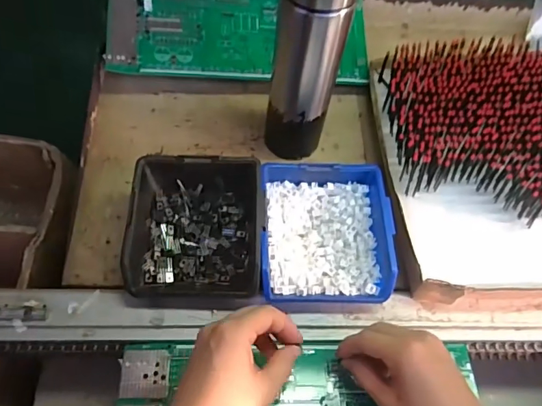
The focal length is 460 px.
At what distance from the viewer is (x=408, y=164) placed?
48.3cm

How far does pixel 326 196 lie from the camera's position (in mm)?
458

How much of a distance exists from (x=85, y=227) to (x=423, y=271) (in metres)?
0.331

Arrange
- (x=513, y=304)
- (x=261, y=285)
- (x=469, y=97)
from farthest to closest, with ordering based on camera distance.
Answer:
(x=469, y=97) > (x=513, y=304) > (x=261, y=285)

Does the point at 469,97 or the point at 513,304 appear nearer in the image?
the point at 513,304

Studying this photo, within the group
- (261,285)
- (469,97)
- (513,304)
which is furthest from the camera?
(469,97)

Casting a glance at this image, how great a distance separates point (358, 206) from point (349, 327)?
0.118 meters

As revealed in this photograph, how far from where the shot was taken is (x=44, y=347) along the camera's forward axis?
15.63 inches

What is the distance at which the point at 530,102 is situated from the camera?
49.2 cm

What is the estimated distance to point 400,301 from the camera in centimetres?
43.1

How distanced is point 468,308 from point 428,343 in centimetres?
12.7

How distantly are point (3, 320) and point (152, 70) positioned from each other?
30.3 centimetres

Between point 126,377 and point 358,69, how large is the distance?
431mm

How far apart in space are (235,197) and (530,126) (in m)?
0.308

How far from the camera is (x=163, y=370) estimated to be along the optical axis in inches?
15.32

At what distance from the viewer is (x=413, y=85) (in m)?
0.504

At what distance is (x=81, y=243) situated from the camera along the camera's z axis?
455 millimetres

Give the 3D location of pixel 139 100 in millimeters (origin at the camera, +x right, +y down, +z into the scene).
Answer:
(-155, -120, 549)

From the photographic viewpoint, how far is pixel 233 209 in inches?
17.99

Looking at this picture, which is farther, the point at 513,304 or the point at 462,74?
the point at 462,74

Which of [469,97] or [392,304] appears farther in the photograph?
[469,97]

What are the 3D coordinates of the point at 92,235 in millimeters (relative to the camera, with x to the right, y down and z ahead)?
(-180, 34, 460)

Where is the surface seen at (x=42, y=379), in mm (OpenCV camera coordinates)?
(-240, 186, 469)
